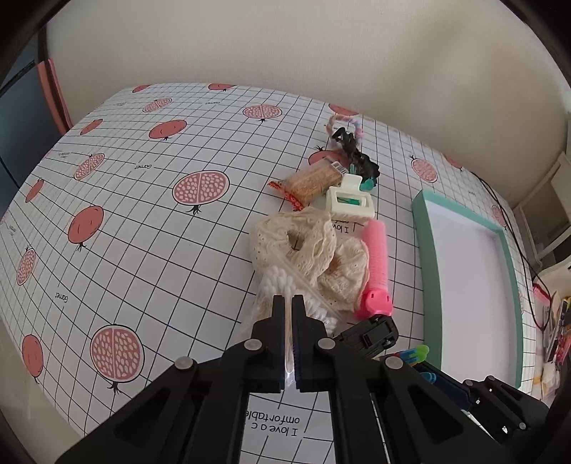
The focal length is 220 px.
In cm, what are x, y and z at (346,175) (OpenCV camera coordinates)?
(6.7, -7.6, 22.1)

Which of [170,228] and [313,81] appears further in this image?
[313,81]

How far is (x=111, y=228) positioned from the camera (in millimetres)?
204

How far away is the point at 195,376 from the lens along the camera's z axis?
60 millimetres

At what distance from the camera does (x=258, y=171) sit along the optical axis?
0.268 m

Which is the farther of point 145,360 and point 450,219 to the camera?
point 450,219

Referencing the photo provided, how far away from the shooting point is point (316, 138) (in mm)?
320

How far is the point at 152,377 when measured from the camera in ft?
0.463

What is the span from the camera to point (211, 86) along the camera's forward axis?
1.306ft

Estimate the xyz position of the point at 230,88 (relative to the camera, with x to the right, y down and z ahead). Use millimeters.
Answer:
(-124, -358, 394)

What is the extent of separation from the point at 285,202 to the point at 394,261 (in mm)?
142

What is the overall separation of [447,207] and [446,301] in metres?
0.146

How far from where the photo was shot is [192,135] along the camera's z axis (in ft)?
0.974

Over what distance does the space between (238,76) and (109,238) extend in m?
0.477

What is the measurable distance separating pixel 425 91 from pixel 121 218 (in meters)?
0.606

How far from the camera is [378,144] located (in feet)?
1.122

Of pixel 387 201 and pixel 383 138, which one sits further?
pixel 383 138
